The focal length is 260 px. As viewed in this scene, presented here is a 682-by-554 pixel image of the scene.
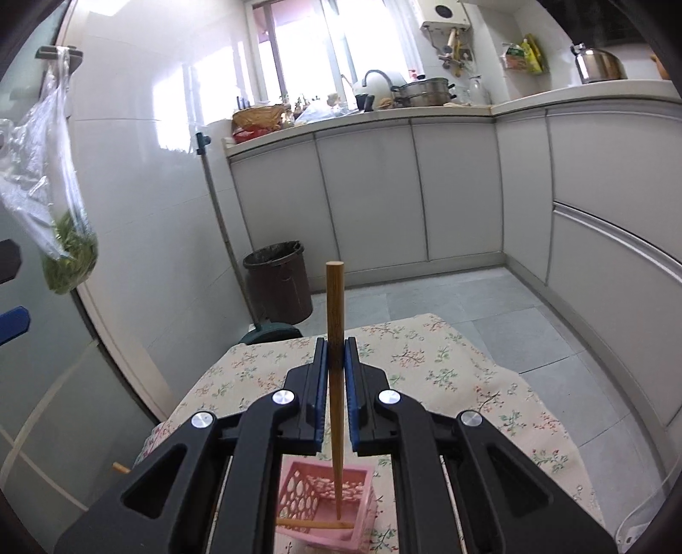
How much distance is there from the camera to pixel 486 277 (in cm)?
111.0

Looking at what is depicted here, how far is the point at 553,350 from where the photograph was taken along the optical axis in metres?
0.605

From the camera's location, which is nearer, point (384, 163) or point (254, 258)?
point (384, 163)

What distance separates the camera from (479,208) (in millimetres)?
1049

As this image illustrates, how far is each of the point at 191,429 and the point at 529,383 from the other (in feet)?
2.624

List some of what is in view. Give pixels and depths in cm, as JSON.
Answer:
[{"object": "upright chopstick", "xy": [335, 341], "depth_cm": 11.3}, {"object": "pink basket", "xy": [328, 507], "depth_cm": 21.3}, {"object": "flowered worktop", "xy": [448, 367], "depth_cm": 37.0}]

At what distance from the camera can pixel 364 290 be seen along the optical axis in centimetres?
124.5

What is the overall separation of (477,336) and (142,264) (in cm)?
103.1

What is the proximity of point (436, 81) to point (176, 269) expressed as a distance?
1402mm

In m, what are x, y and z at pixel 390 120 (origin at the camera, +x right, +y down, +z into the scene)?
(0.224, -0.672, 0.926)

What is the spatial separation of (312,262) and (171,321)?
731 mm

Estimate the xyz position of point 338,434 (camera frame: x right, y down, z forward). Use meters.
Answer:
(0.001, 0.088, 0.133)

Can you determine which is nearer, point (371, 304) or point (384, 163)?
point (384, 163)

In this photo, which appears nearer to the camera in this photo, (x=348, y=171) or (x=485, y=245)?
(x=348, y=171)

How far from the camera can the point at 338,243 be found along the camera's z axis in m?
1.183

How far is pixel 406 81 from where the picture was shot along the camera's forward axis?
1172 millimetres

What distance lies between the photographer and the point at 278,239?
1.195 meters

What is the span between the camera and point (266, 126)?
1107 millimetres
